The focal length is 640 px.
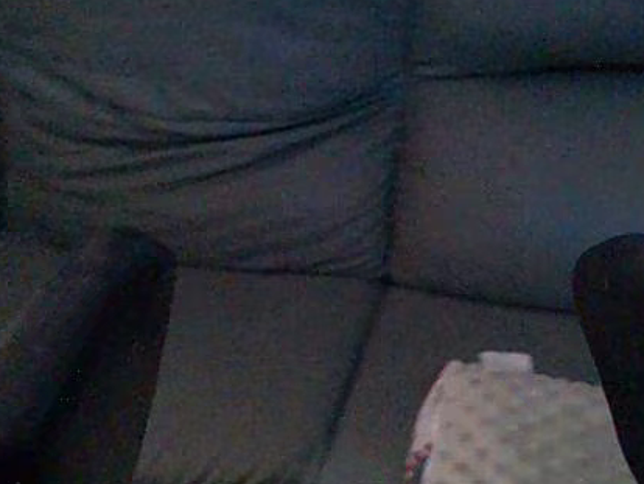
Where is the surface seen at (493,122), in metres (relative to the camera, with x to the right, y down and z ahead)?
(0.183, -0.127, 0.665)

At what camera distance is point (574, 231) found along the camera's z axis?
25.36 inches

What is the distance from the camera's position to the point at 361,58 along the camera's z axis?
2.196 ft

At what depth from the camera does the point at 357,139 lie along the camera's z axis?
70.1 cm

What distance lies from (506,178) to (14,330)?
0.639m

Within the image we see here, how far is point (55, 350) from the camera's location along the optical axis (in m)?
0.067

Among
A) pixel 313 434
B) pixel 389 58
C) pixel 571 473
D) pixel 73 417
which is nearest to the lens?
pixel 73 417

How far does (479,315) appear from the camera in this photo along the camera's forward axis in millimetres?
671

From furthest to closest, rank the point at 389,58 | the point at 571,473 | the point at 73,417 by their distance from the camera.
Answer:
the point at 389,58
the point at 571,473
the point at 73,417

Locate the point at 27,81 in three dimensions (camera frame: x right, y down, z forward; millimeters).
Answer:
(-341, -186, 740)

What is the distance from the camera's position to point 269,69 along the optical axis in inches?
26.27

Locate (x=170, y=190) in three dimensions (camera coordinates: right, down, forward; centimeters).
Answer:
(-17.0, -5.8, 72.3)

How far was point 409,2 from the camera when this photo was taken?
0.654 metres

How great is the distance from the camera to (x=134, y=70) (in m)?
0.687

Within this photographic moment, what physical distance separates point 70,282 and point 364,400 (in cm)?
51.2

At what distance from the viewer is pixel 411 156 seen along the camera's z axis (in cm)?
70.2

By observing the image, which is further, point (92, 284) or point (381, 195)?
point (381, 195)

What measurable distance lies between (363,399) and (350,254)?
0.654 feet

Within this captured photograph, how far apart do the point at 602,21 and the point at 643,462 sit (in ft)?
2.007

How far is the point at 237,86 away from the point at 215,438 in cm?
35.9

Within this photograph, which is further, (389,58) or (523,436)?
(389,58)

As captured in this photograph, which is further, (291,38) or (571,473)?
(291,38)

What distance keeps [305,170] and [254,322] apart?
0.177m
